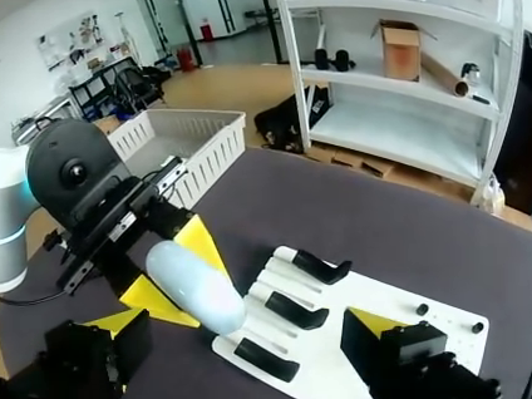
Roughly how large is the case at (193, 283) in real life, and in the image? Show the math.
Actual span ≈ 5.7 cm
Opposite edges: (149, 250), (243, 322)
Span in the image = √((243 - 149)² + (322 - 250)²) = 118 px
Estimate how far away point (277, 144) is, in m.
1.768
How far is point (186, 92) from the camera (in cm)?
323.9
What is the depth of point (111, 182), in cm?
18.0
